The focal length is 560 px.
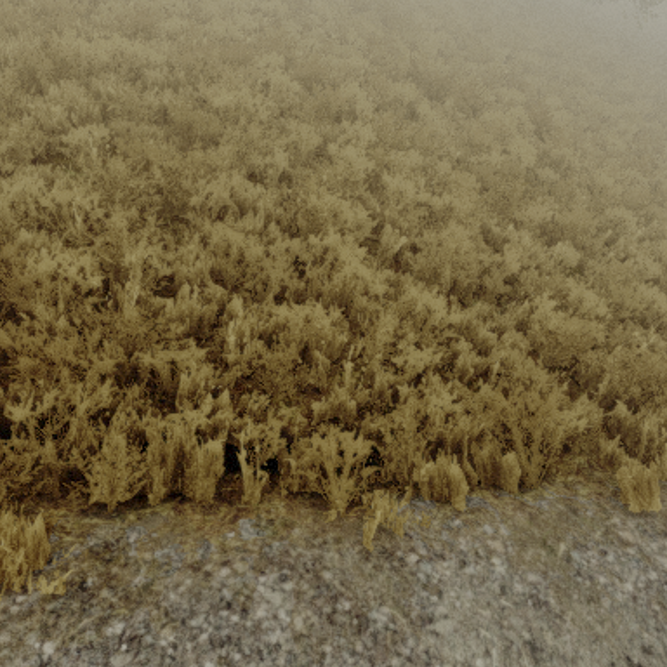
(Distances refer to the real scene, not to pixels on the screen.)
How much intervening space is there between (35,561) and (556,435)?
132 inches

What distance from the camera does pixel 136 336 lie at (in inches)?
169

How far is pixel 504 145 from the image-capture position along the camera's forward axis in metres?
9.08

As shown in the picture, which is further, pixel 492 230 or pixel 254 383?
pixel 492 230

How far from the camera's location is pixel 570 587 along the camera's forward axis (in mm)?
3155

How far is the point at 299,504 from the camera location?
11.7 feet

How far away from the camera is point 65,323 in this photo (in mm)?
4099

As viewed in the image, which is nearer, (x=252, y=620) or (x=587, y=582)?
(x=252, y=620)

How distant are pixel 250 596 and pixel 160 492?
0.83m

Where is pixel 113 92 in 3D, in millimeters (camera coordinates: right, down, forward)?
(-2473, -2807, 6724)

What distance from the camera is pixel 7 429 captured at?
380 centimetres

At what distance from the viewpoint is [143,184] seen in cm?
532

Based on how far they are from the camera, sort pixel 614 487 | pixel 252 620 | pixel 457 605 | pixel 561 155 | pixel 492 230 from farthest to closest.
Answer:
pixel 561 155 → pixel 492 230 → pixel 614 487 → pixel 457 605 → pixel 252 620

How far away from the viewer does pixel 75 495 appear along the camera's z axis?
3.46 metres

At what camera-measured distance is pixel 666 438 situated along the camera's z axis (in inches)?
185

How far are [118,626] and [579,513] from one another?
2.77 m

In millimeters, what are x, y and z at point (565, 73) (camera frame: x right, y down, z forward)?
(7199, -8062, 15816)

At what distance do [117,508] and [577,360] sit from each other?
4.48 m

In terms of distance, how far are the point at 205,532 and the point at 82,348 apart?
1.46 metres

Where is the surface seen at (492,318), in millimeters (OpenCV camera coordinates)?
(1733, -168, 5781)

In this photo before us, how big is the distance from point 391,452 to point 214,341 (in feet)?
5.43

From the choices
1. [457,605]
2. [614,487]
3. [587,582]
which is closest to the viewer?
[457,605]

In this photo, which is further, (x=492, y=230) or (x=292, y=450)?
(x=492, y=230)
